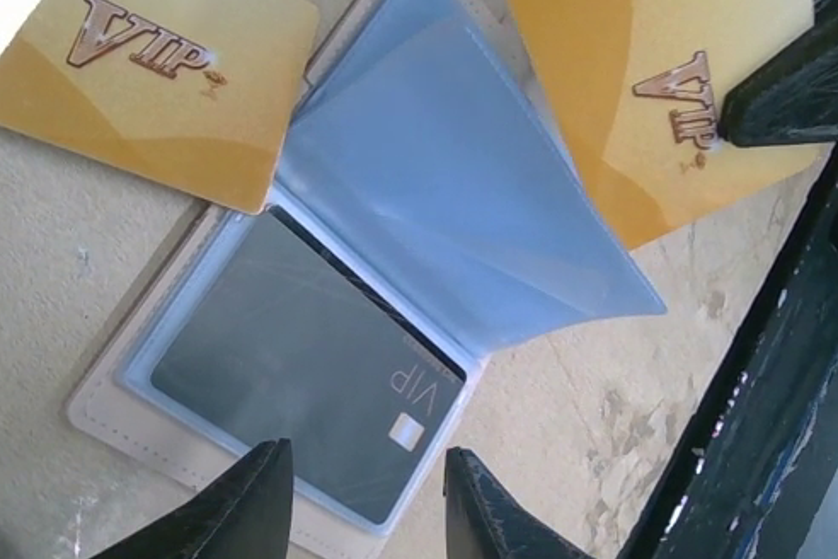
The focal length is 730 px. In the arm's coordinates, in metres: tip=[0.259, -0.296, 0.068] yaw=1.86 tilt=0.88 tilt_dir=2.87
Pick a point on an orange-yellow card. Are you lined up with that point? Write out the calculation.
Orange-yellow card: at (658, 11)
Spot straight below the gripper: (257, 405)
Error right in the image ≈ 0.045 m
Error up in the image ≈ 0.087 m
Image right, in the arm's axes = (cos(yaw), sin(yaw)) = (cos(1.86), sin(1.86)) = (-0.285, 0.958)
Image up, in the arm's axes = (-sin(yaw), cos(yaw)) = (-0.958, -0.285)
Move = error right * image right + error up * image up = 0.045 * (-0.285, 0.958) + 0.087 * (-0.958, -0.285) = (-0.096, 0.018) m
Goal = tip + move = (0.259, -0.296) + (-0.096, 0.018) = (0.163, -0.278) m
Distance to move = sqrt((-0.096)^2 + 0.018^2) = 0.098 m
Lined up (within 0.02 m)? 0.098 >= 0.02, so no
